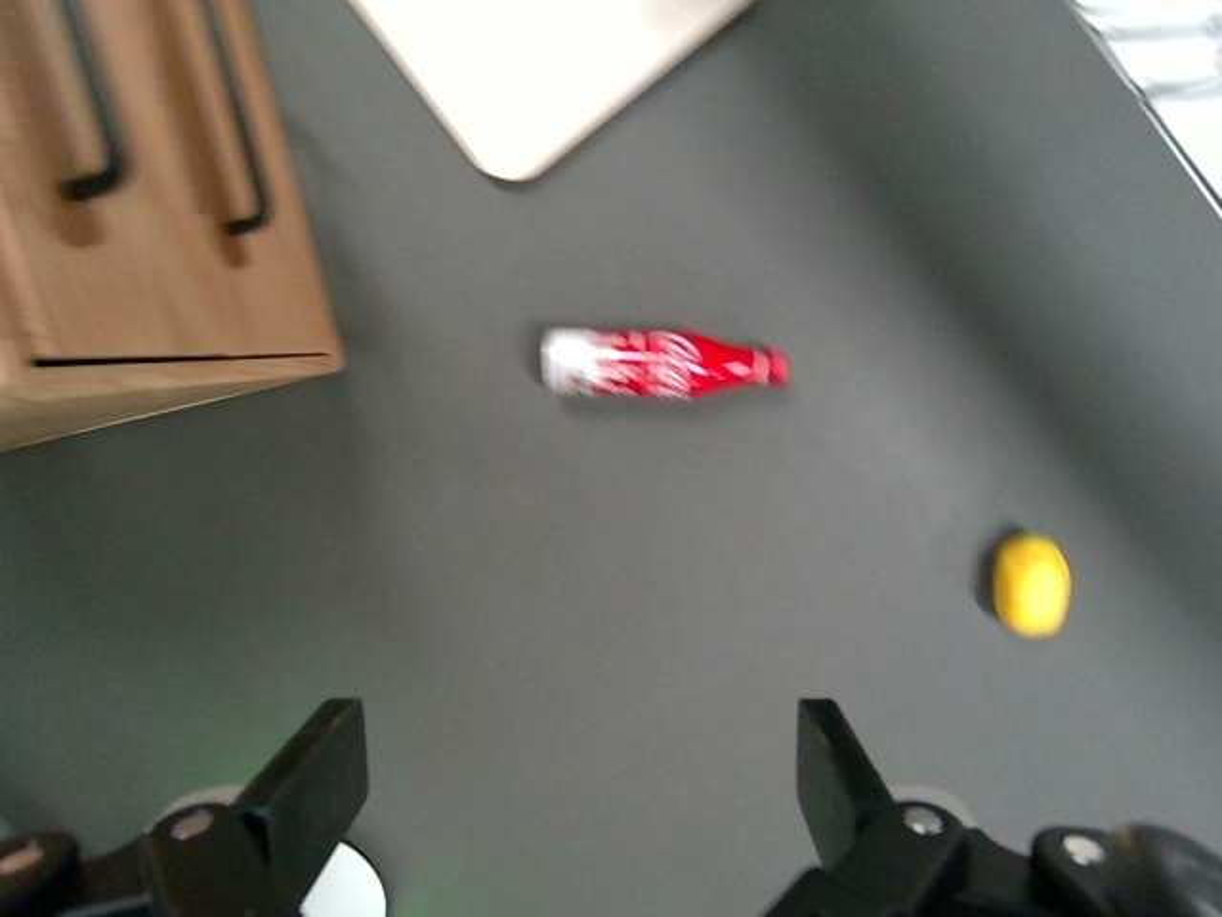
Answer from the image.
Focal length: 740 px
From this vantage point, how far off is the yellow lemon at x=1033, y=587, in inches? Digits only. 23.4
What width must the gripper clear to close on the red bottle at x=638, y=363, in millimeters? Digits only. 53
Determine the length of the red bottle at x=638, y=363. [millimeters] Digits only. 196
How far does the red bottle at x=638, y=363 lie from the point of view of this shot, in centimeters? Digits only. 57.7
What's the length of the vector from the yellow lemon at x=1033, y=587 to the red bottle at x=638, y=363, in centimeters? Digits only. 37.0
